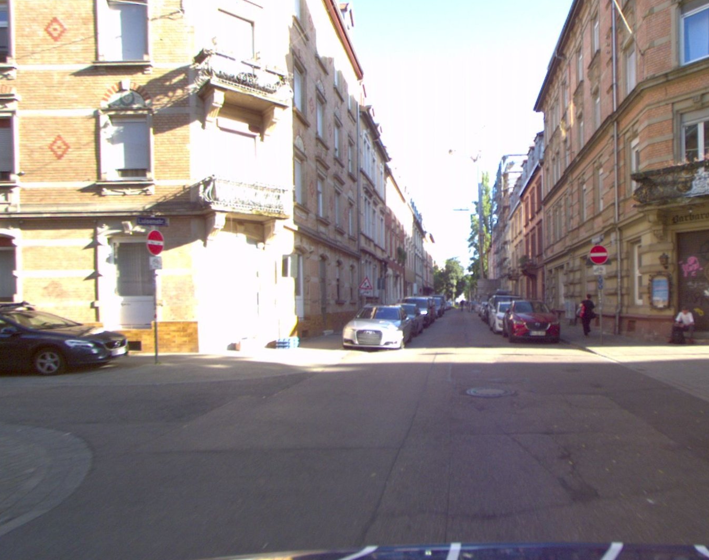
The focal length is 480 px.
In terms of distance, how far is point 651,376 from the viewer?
26.3 ft

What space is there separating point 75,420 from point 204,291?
7.36 meters

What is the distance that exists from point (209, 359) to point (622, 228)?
576 inches

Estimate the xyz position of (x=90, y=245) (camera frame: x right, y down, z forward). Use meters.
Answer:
(-7.09, -0.91, 15.52)

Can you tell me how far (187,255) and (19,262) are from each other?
189 inches

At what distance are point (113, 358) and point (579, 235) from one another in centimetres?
1992

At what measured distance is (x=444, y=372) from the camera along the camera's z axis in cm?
1025

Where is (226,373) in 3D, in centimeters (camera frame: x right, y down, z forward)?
(-274, 218, 1174)

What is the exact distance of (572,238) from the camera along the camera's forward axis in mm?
23573

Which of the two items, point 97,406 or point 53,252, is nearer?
point 97,406

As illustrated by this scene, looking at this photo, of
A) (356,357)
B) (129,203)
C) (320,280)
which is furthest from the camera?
(320,280)

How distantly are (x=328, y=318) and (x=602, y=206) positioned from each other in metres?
13.1

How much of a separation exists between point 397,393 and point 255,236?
882 centimetres

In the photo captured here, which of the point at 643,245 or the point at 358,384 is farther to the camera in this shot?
the point at 643,245

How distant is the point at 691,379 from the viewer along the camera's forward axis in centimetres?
739

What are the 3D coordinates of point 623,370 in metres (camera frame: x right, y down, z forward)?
(5.55, 1.86, 8.80)

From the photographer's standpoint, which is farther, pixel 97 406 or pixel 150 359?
pixel 150 359

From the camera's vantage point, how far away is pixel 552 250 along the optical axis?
97.8 ft

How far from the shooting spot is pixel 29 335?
38.9 feet

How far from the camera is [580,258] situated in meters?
22.4

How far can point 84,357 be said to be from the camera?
459 inches

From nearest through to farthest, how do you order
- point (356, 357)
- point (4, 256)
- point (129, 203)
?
1. point (356, 357)
2. point (129, 203)
3. point (4, 256)

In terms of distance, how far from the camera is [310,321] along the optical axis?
18.9 m
